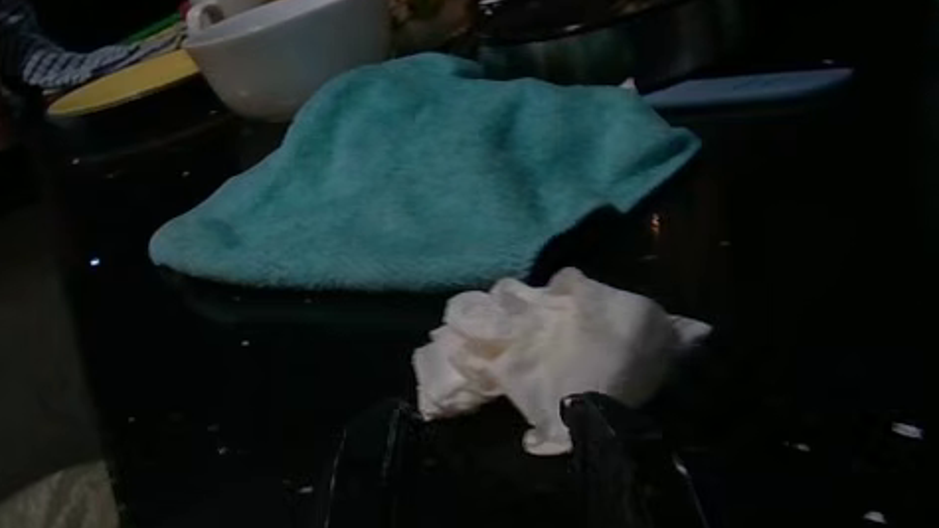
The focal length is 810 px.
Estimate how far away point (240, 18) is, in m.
0.521
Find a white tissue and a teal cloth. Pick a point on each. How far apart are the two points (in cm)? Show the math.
White tissue: pixel (574, 335), depth ≈ 16.9 cm
Teal cloth: pixel (424, 175), depth ≈ 28.8 cm
Offset across the image ≈ 6.2 cm
Depth offset = 28.8 − 16.9 = 11.9 cm
Straight-line distance = √(offset across the image² + depth offset²) = √(6.2² + 11.9²) = 13.4 cm
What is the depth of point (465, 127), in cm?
29.4
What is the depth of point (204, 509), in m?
0.189
